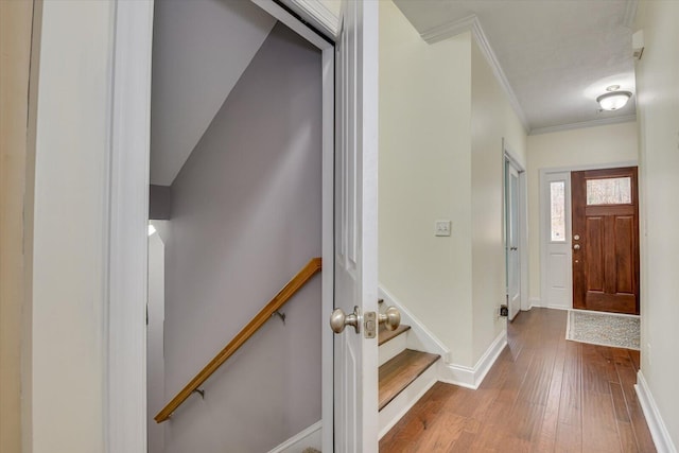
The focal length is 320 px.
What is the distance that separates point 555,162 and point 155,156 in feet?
16.8

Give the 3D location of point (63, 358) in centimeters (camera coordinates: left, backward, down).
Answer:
(52, -61, 25)

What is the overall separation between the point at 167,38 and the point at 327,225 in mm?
1355

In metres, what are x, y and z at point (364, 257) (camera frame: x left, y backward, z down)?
(-0.06, -0.78, 0.07)

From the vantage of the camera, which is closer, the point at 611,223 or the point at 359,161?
the point at 359,161

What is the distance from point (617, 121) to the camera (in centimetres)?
433

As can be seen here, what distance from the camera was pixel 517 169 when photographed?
178 inches

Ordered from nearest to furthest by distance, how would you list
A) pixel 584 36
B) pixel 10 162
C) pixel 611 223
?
1. pixel 10 162
2. pixel 584 36
3. pixel 611 223

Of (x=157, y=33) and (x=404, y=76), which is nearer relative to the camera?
(x=157, y=33)

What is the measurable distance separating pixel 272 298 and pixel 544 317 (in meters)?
3.90

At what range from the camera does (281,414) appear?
184cm

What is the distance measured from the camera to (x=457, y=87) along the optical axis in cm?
239

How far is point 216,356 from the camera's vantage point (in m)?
2.14

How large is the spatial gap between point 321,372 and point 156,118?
1.92 metres

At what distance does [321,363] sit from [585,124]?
5.01 m

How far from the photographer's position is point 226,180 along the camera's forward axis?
93.5 inches

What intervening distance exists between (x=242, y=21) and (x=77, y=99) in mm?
1425

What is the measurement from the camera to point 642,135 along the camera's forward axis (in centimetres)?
215

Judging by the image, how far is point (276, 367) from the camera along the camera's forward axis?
6.26 feet

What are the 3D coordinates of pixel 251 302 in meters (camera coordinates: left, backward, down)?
(0.57, -2.12, 0.50)

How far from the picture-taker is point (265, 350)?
1.96 metres

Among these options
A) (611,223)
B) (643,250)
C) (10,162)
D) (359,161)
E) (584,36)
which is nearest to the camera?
(10,162)
